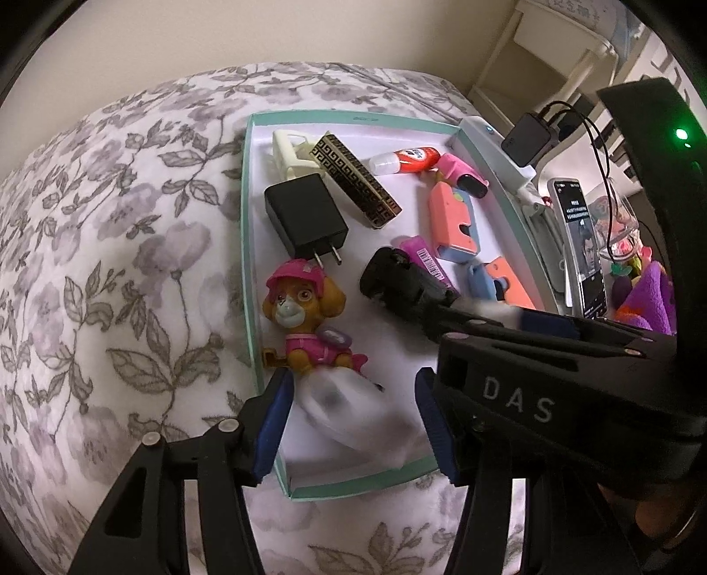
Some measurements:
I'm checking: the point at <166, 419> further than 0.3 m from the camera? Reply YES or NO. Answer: NO
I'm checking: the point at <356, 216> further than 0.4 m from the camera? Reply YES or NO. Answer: NO
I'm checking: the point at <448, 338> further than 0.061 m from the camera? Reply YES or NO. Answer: YES
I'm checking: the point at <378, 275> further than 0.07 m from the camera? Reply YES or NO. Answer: YES
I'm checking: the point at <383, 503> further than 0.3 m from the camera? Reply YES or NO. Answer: NO
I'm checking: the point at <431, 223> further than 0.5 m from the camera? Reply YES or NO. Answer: NO
